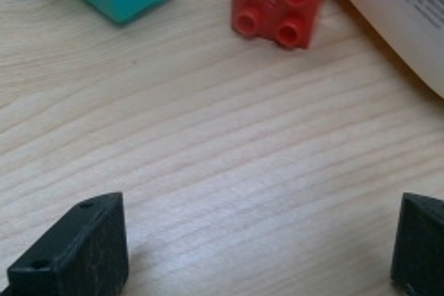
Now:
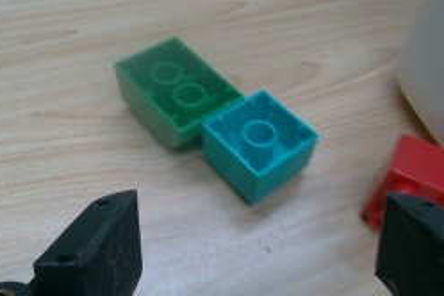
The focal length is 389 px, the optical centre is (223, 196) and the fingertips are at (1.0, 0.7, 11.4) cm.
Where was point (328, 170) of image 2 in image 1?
out of view
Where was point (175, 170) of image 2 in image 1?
[46, 8]
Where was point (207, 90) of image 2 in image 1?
out of view
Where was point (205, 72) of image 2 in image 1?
out of view
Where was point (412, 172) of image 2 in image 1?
out of view
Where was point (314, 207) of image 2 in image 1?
[185, 26]
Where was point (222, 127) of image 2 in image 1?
out of view
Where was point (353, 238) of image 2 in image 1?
[224, 46]
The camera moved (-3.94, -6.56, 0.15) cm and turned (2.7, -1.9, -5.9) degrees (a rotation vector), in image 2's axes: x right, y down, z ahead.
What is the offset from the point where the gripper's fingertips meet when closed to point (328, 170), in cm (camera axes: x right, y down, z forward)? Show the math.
In image 1: out of view, so can't triangulate
Depth ≈ 16.5 cm
Right of the camera = (x − centre x) × depth / focal length = (328 − 223) × 16.5 / 389 = 4.5 cm
Down from the camera = (y − centre y) × depth / focal length = (170 − 196) × 16.5 / 389 = -1.1 cm
From the fingertips = (right, down, depth) − fingertips = (4.5, -1.1, 16.5) − (1.0, 0.7, 11.4) = (3.5, -1.8, 5.1) cm
Is that point where the fingertips would close? no
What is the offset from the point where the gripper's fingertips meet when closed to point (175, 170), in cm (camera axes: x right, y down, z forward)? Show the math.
In image 1: (46, 8)
Lens distortion: small
Without the rotation = (46, 8) rotated by (-2.7, 1.9, 5.9) degrees = (83, 17)
Parallax in y = 17 − 170 = -153 px
Pixels from centre = 17 − 196 = -179 px
Depth = (focal length × move down − pixels from centre × move ahead) / parallax = (389 × (-6.56) − (-179) × 0.15) / (-153) = (-2551.84 − (-26.85)) / (-153) = -2524.99 / (-153) = 16.5 cm
Right of the camera = (x − centre x) × depth / focal length = (175 − 223) × 16.5 / 389 = -2.0 cm
Down from the camera = (y − centre y) × depth / focal length = (170 − 196) × 16.5 / 389 = -1.1 cm
From the fingertips = (right, down, depth) − fingertips = (-2.0, -1.1, 16.5) − (1.0, 0.7, 11.4) = (-3.0, -1.8, 5.1) cm
Is that point where the fingertips would close? no
